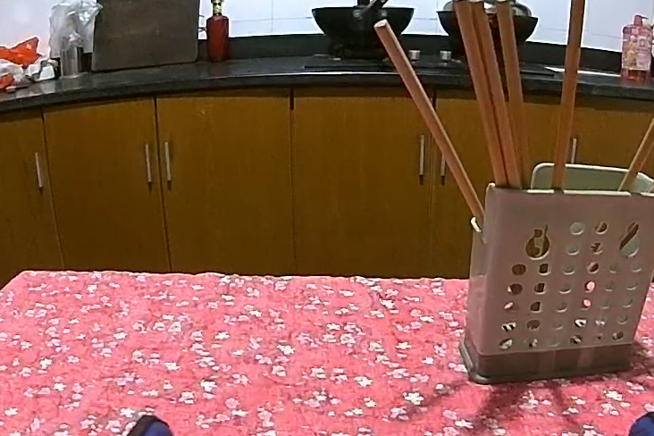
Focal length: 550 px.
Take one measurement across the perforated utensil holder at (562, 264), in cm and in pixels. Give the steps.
True size ≈ 15.6 cm
Opposite edges: (558, 377), (577, 165)
Size in the image = √((577 - 558)² + (377 - 165)²) = 213 px
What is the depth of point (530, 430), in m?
0.335
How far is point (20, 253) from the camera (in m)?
1.450
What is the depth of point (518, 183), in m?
0.321
